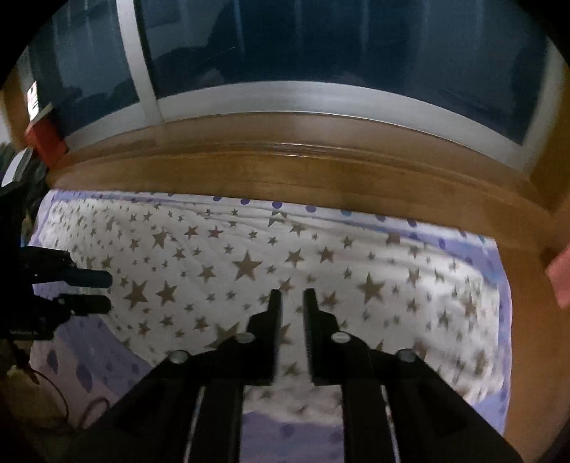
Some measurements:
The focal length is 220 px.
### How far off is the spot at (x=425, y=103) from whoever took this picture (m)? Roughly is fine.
0.19

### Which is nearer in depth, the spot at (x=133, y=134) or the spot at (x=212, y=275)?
spot at (x=212, y=275)

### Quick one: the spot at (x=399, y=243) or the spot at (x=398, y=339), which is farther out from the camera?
spot at (x=399, y=243)

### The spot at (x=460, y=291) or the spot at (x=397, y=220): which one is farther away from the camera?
spot at (x=397, y=220)

